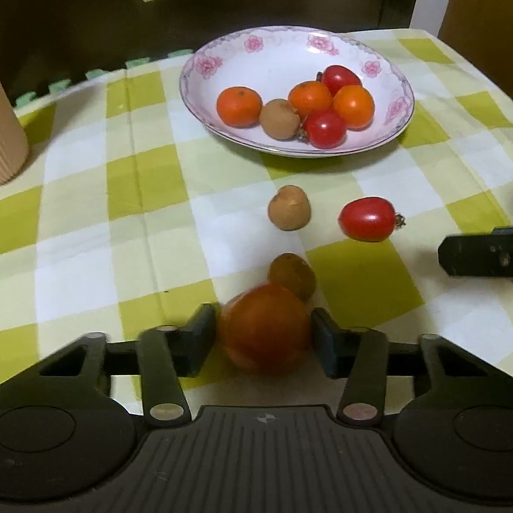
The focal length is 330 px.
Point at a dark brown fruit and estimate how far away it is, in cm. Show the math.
Position in the image: (293, 276)
Edges: (271, 261), (316, 287)
Apparent size = √((316 − 271)² + (287 − 261)²) = 52 px
True size ≈ 2.7 cm
Depth = focal length × true size ÷ apparent size = 330 × 2.7 ÷ 52 = 17.1 cm
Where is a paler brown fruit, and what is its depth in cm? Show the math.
Position in the image: (289, 208)
Edges: (274, 225), (306, 194)
Apparent size = √((306 − 274)² + (225 − 194)²) = 45 px
True size ≈ 2.5 cm
Depth = focal length × true size ÷ apparent size = 330 × 2.5 ÷ 45 = 18.3 cm
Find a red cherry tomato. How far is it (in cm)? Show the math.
Position in the image: (367, 219)
Edges: (347, 237), (390, 202)
Apparent size = √((390 − 347)² + (237 − 202)²) = 55 px
True size ≈ 3.3 cm
Depth = focal length × true size ÷ apparent size = 330 × 3.3 ÷ 55 = 19.8 cm
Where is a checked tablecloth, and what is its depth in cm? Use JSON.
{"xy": [91, 215], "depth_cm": 19.6}
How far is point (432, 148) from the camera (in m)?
0.238
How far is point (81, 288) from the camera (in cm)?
16.9
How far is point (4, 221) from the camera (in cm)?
18.9
